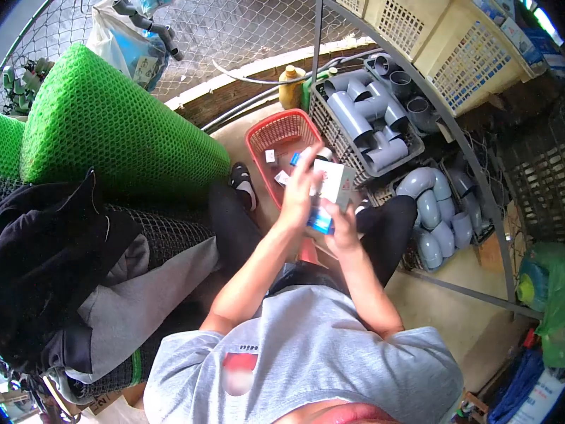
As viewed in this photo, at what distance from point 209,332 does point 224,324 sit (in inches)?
1.97

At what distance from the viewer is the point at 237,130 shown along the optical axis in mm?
1202

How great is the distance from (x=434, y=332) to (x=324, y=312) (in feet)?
0.747

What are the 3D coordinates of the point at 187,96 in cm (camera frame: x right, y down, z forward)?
(-53.0, -65.4, 101.9)

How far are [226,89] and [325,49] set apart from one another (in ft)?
2.133

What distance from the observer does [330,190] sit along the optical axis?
1.195 feet

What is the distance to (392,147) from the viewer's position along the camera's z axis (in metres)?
0.805

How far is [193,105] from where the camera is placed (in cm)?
107.7

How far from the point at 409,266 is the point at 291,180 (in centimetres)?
88.4

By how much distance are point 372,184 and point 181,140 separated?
86.8 centimetres

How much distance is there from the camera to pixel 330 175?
1.190 feet

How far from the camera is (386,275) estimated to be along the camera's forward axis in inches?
40.24

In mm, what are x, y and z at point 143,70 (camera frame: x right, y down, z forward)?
(-506, -524, 552)

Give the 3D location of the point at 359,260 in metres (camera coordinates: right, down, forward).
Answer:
(0.145, 0.090, 0.387)

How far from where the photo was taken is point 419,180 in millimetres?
803

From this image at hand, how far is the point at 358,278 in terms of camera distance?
1.296 feet

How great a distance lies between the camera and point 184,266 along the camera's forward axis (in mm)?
469

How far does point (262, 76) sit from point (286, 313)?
1194 mm
